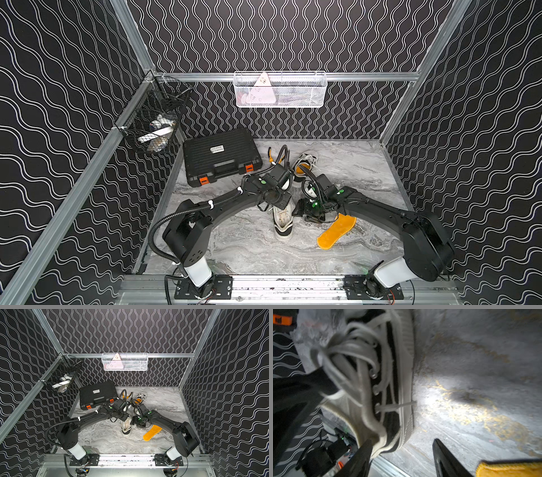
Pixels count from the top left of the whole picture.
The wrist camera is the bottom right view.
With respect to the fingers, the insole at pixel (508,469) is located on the right.
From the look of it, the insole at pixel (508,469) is 11.2 centimeters from the camera.
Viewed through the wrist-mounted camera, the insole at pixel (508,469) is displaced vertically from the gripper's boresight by 4.0 centimeters down.
